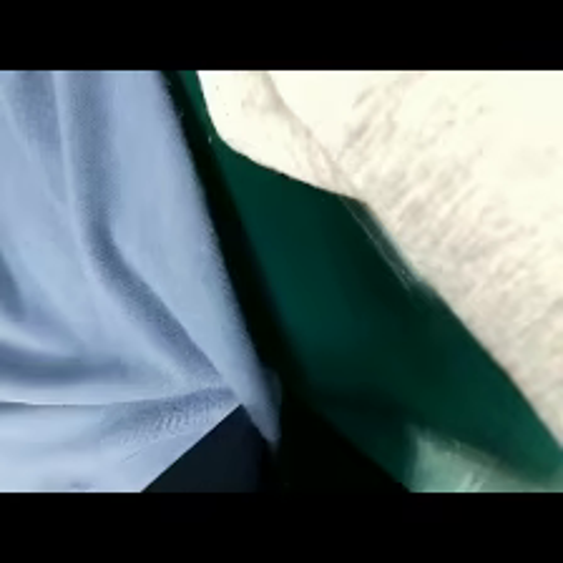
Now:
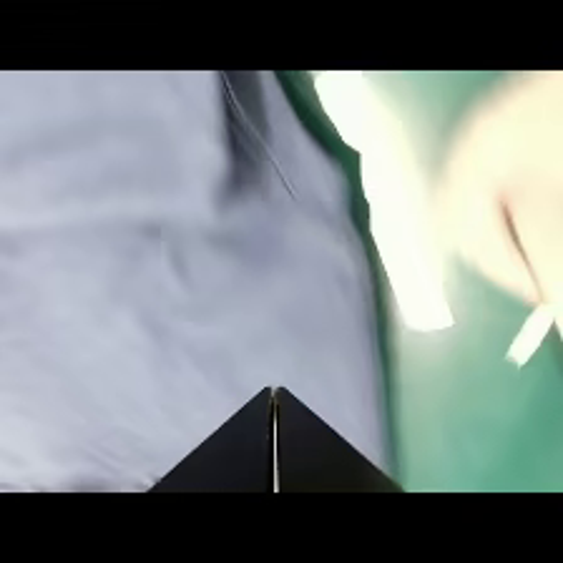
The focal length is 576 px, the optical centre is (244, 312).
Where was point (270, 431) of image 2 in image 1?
on the gripper
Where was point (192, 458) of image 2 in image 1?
on the gripper
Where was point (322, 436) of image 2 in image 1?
on the gripper
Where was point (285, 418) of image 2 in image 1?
on the gripper
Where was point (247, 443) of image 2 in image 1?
on the gripper
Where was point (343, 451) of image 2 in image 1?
on the gripper
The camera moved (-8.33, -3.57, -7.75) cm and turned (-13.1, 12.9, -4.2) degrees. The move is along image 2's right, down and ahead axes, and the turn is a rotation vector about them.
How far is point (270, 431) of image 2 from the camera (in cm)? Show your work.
In image 1: it moves with the camera, so can't triangulate
Depth by eye ~ 13.8 cm
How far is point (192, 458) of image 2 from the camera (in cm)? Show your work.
In image 1: it moves with the camera, so can't triangulate
Depth by eye ~ 11.8 cm
